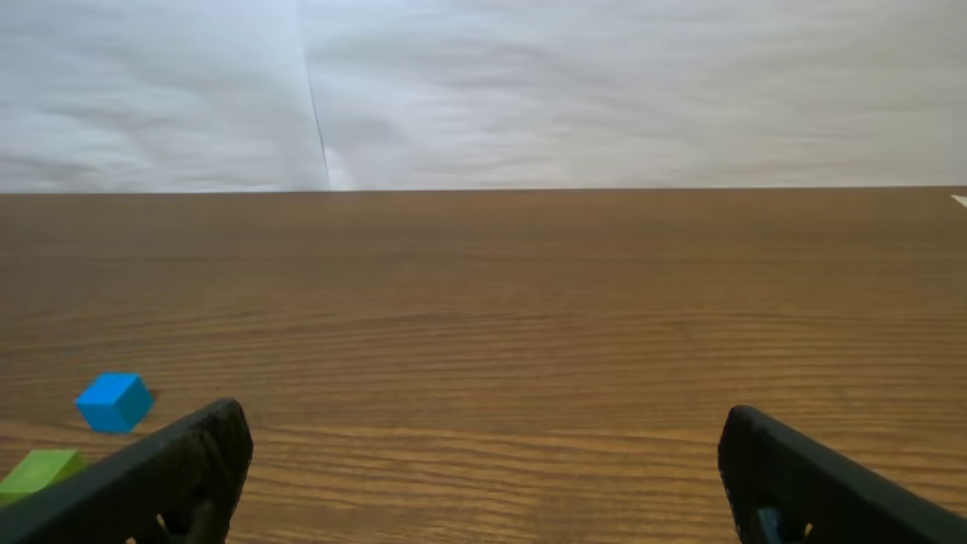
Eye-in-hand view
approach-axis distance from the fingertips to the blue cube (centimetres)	15.7
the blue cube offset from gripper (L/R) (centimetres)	left: 23.5
